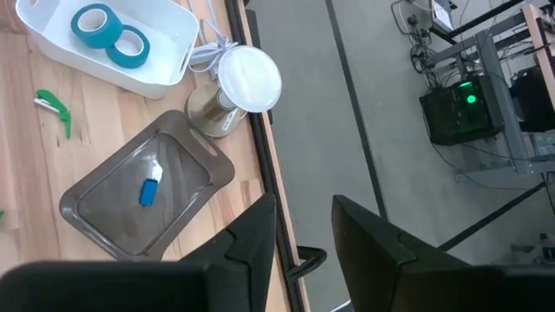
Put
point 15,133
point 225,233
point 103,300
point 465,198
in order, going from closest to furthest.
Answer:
1. point 103,300
2. point 225,233
3. point 15,133
4. point 465,198

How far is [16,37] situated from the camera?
38.5 cm

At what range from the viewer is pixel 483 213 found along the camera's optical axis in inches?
116.40

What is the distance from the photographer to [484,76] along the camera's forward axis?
2.425 metres

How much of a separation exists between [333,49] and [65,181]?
2124 millimetres

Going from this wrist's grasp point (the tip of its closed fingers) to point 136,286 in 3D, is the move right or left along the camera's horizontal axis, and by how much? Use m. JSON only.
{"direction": "left", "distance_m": 0.029}

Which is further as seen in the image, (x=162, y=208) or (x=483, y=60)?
(x=483, y=60)

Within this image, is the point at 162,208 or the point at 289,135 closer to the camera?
the point at 162,208

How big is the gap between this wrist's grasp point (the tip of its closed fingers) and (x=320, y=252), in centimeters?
49.2

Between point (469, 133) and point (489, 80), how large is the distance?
1.584 feet

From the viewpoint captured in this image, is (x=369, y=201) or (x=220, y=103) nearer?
(x=220, y=103)

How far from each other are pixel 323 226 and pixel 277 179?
1295mm

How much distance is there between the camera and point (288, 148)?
1.737 meters

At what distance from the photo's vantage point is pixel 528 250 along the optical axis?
118.90 inches

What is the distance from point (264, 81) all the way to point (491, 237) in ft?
11.598

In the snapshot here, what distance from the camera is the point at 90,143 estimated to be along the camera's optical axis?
40.8 centimetres

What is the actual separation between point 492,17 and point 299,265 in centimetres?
368.7

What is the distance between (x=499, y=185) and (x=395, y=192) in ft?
6.058

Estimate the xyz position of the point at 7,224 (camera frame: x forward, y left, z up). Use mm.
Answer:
(344, 334, -82)

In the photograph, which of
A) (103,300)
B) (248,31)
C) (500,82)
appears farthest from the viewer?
(500,82)

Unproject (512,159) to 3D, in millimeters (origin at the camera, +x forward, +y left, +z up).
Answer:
(2395, -2007, -15)

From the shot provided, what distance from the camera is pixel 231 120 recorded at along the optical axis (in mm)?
515

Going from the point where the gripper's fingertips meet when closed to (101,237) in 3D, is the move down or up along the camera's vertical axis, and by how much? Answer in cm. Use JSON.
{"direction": "down", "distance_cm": 9.3}

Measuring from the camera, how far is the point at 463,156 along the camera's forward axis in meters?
2.952

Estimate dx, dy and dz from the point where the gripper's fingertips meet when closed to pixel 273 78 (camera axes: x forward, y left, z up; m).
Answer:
(0.288, 0.018, 0.130)

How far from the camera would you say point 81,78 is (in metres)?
0.417

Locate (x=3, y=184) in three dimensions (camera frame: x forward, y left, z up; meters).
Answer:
(0.349, 0.343, -0.034)
